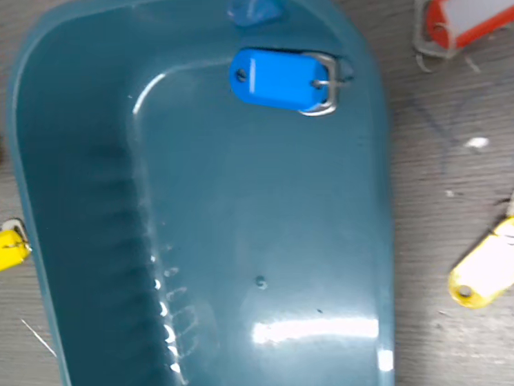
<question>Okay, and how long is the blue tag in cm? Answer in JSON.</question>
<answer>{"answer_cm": 5.1}</answer>
